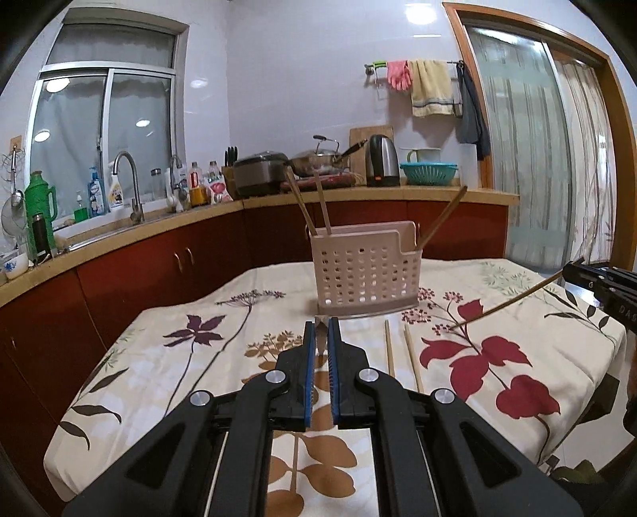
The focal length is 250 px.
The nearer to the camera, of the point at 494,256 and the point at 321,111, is the point at 494,256.
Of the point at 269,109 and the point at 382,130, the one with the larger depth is the point at 269,109.
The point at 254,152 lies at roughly 157.1 centimeters from the camera.
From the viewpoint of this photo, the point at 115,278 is 53.9 centimeters away.
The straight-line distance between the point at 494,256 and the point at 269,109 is 159.5 centimeters.
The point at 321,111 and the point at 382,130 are 40.8 centimeters apart.
